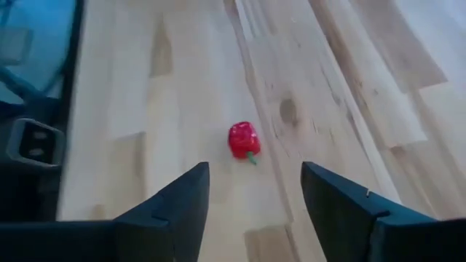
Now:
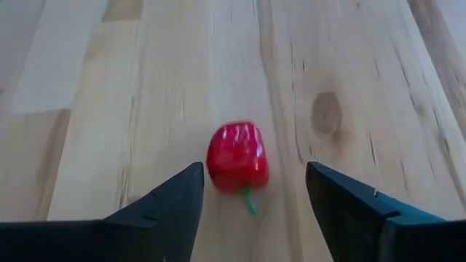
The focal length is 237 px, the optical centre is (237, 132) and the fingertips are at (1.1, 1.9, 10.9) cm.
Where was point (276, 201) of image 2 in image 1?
[266, 159]
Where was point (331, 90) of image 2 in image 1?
[289, 97]
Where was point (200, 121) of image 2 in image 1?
[218, 125]
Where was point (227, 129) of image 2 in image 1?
[235, 126]
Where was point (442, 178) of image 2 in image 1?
[351, 137]
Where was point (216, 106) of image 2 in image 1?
[226, 115]
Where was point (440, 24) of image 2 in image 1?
[346, 53]
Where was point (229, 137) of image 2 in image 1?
[237, 131]
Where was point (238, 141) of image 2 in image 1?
[242, 132]
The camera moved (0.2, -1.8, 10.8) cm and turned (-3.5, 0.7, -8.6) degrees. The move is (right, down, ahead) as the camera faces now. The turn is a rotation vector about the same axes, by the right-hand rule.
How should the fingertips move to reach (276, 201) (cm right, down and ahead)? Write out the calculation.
Match in image 1: (266, 159)
Lens distortion: small
Without the rotation = (266, 159) rotated by (3.5, -0.7, 8.6) degrees = (260, 148)
Shift in y = 148 - 201 = -53 px
Pixels from centre = 148 - 132 = 16 px
Depth = (focal length * move down - pixels from centre * move ahead) / shift = (237 * (-1.8) - 16 * 10.8) / (-53) = (-426.6 - 172.8) / (-53) = -599.4 / (-53) = 11.3 cm
Right of the camera = (x - centre x) * depth / focal length = (276 - 237) * 11.3 / 237 = 1.9 cm
Down from the camera = (y - centre y) * depth / focal length = (201 - 132) * 11.3 / 237 = 3.3 cm
From the fingertips = (right, down, depth) - fingertips = (1.9, 3.3, 11.3) - (1.1, 1.9, 10.9) = (0.8, 1.4, 0.4) cm
Between the fingers? maybe
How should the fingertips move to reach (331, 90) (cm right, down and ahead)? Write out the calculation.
Match in image 1: (289, 97)
Lens distortion: small
Without the rotation = (289, 97) rotated by (3.5, -0.7, 8.6) degrees = (292, 90)
Shift in x = 292 - 331 = -39 px
Pixels from centre = 292 - 237 = 55 px
Depth = (focal length * move right - pixels from centre * move ahead) / shift = (237 * 0.2 - 55 * 10.8) / (-39) = (47.4 - 594) / (-39) = -546.6 / (-39) = 14.0 cm
Right of the camera = (x - centre x) * depth / focal length = (331 - 237) * 14.0 / 237 = 5.6 cm
Down from the camera = (y - centre y) * depth / focal length = (90 - 132) * 14.0 / 237 = -2.5 cm
From the fingertips = (right, down, depth) - fingertips = (5.6, -2.5, 14.0) - (1.1, 1.9, 10.9) = (4.5, -4.4, 3.1) cm
Between the fingers? no
